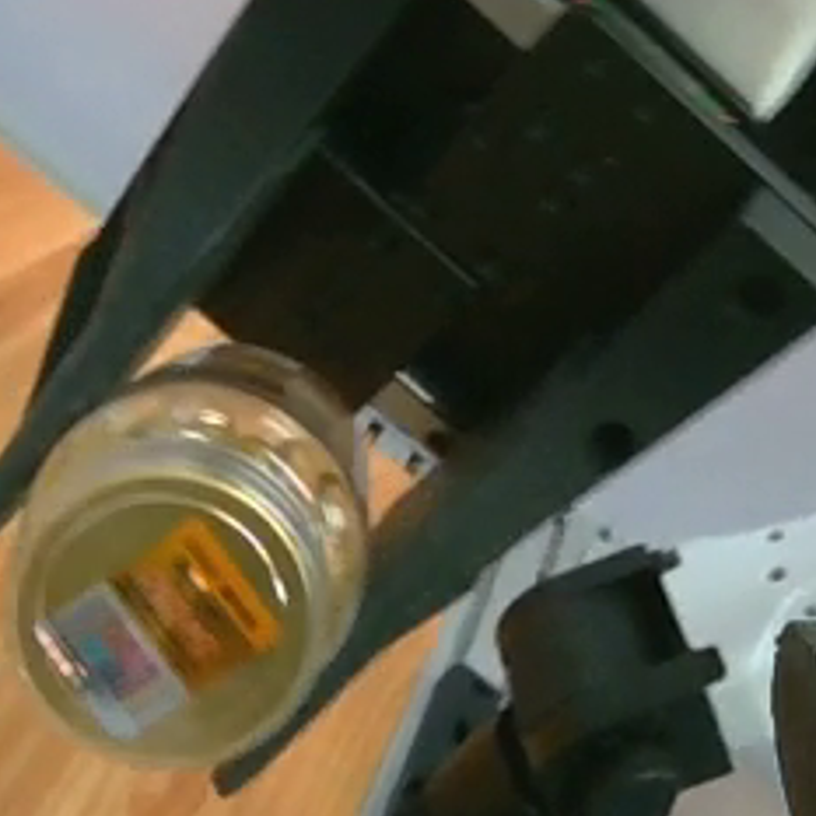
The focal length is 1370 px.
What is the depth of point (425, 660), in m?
0.640
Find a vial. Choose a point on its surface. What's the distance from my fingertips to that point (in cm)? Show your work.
Where the fingertips would meet: at (368, 634), depth ≈ 14.9 cm
Vial: at (194, 530), depth ≈ 16.3 cm
Ahead = object depth - fingertip depth = 16.3 - 14.9 = 1.4 cm
Right of the fingertips ≈ -2.1 cm
Down from the fingertips ≈ -1.1 cm
Total distance = sqrt(ahead^2 + right^2 + down^2) = sqrt(1.4^2 + (-2.1)^2 + (-1.1)^2) = 2.8 cm
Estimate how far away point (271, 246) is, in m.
0.244
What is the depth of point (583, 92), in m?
0.209
